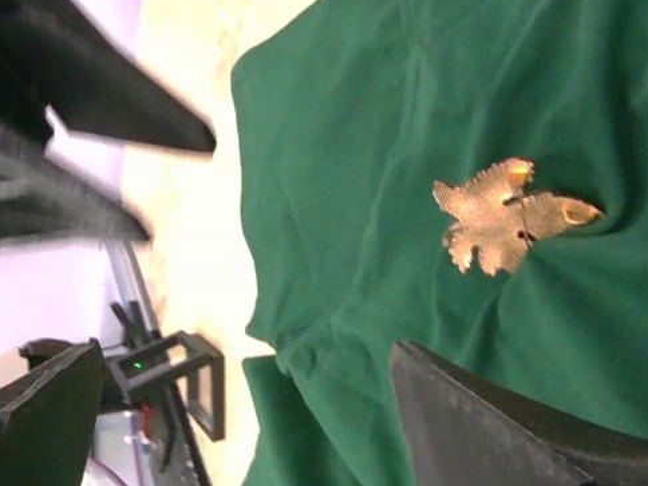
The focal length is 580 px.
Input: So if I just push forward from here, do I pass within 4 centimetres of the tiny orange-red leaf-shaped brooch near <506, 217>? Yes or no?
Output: No
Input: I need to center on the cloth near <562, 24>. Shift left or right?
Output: right
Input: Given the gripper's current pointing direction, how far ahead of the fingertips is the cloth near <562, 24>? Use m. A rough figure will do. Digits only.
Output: 0.08
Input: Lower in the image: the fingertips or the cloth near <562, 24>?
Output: The fingertips
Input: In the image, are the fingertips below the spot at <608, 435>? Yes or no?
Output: No
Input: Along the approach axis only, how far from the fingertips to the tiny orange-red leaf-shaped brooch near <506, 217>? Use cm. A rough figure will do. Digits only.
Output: 5
